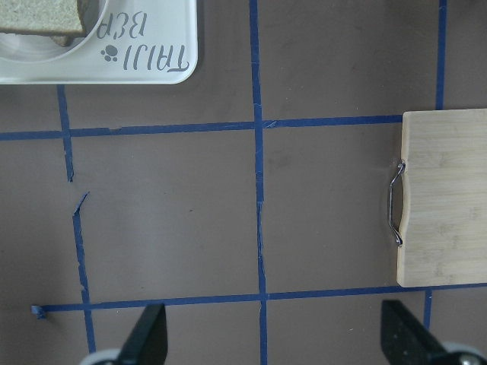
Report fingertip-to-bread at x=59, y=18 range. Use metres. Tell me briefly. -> About 0.393 m from the bread at x=59, y=18.
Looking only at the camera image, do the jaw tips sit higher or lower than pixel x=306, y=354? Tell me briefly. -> The jaw tips are higher in the camera image.
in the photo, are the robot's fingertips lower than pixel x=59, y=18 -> Yes.
